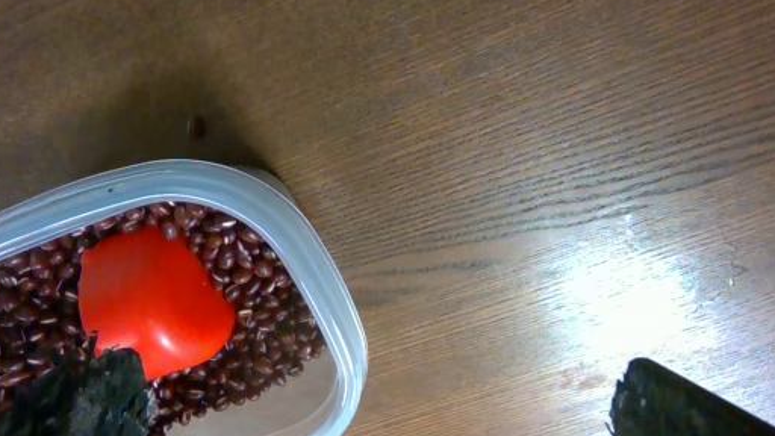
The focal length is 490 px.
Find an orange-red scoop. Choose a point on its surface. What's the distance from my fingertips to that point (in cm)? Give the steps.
Where the fingertips would meet: at (386, 379), depth ≈ 9.5 cm
Orange-red scoop: at (155, 308), depth ≈ 16.9 cm
Forward = object depth − fingertip depth = 16.9 − 9.5 = 7.4 cm
Right of the fingertips ≈ -8.0 cm
Down from the fingertips ≈ 0.3 cm
Total distance = √(forward² + right² + down²) = √(7.4² + (-8.0)² + 0.3²) = 10.9 cm
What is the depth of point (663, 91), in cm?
20.5
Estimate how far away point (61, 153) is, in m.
0.209
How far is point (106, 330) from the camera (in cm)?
16.6
